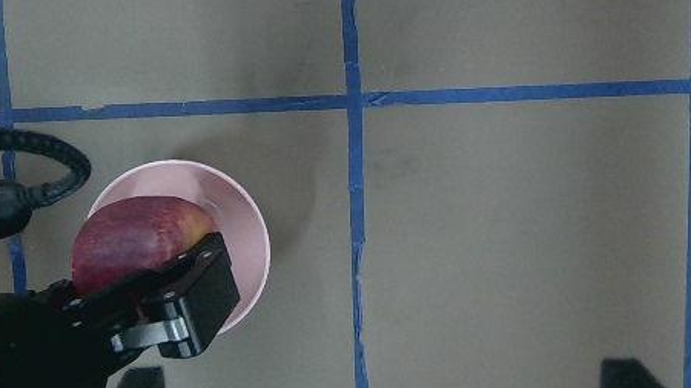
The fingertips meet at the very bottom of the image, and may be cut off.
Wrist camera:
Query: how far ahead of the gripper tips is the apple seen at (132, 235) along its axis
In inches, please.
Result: Approx. 7.9 inches.
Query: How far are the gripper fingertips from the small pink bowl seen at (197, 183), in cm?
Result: Approx. 32.0 centimetres.
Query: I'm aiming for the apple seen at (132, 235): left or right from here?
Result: Left.
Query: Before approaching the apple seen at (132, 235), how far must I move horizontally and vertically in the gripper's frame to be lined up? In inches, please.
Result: Left by 4.4 inches; down by 0.8 inches.
